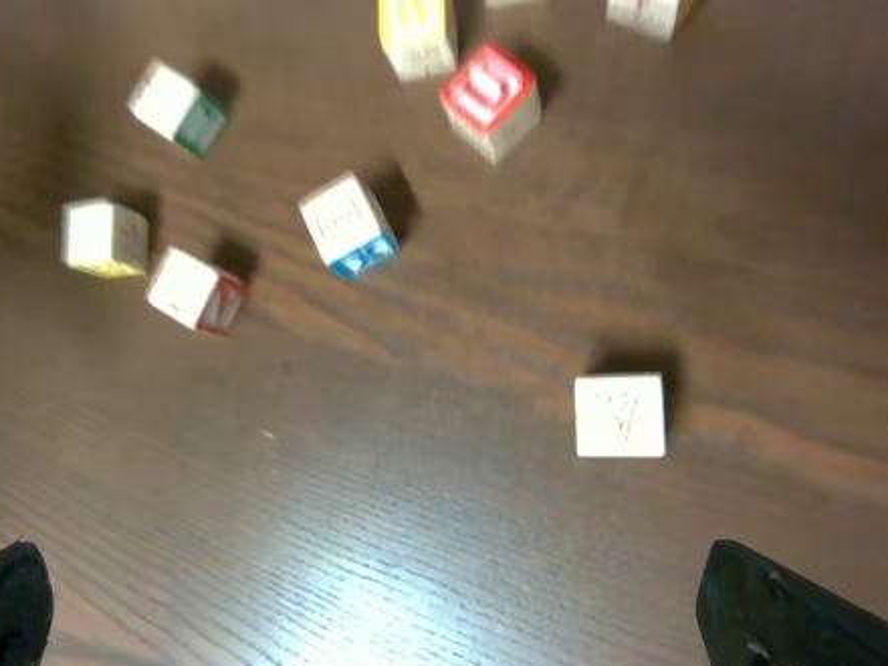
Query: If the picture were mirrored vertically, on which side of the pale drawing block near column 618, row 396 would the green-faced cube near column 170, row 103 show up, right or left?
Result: left
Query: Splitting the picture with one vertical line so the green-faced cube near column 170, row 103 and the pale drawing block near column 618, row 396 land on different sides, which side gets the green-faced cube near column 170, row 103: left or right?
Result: left
